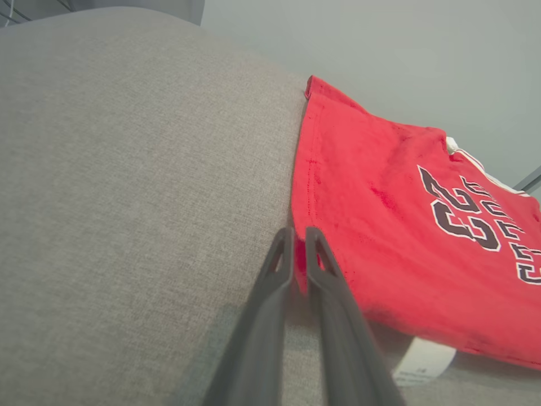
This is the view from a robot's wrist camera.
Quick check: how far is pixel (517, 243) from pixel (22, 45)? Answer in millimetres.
473 millimeters
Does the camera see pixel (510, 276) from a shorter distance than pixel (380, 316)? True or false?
false
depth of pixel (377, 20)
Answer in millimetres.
579 millimeters
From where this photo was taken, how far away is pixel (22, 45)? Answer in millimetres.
231 millimeters
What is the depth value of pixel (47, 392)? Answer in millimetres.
104 millimeters
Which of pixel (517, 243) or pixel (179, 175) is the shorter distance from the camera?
pixel (179, 175)
